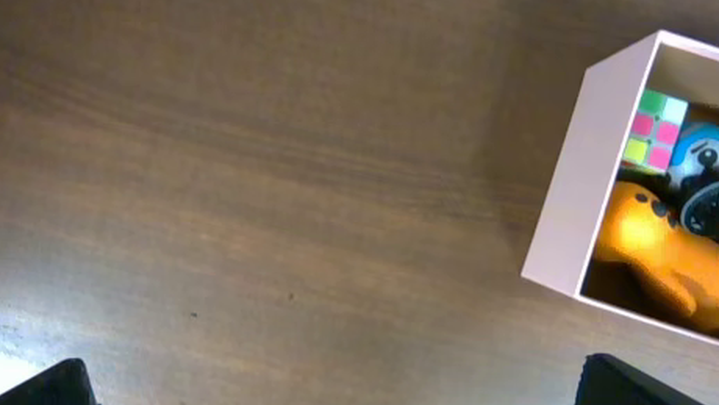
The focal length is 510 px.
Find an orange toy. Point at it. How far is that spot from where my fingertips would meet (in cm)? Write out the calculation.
Where the fingertips would meet: at (338, 384), depth: about 9.5 cm
Orange toy: at (690, 274), depth: about 36.6 cm
Ahead = object depth - fingertip depth = 36.6 - 9.5 = 27.1 cm
Right of the fingertips: about 25.3 cm
Down from the fingertips: about 1.7 cm
Distance = sqrt(ahead^2 + right^2 + down^2) = sqrt(27.1^2 + 25.3^2 + 1.7^2) = 37.1 cm
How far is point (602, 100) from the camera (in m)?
0.381
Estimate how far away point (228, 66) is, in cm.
43.6
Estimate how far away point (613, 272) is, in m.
0.427
